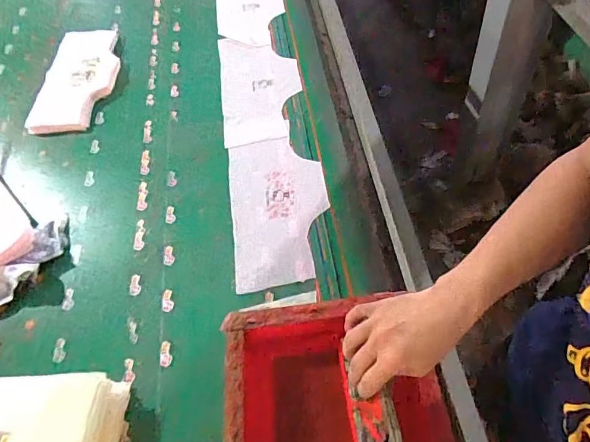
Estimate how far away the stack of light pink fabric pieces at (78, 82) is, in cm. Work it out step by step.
Edge pixels: (102, 29), (55, 134)
Physical size ≈ 24.7 cm
Size in pixels = √((102 - 55)² + (134 - 29)²) = 115 px
Focal length ≈ 420 px
Distance = focal length · physical size / size in pixels = 420 · 24.7 / 115 = 90.2 cm
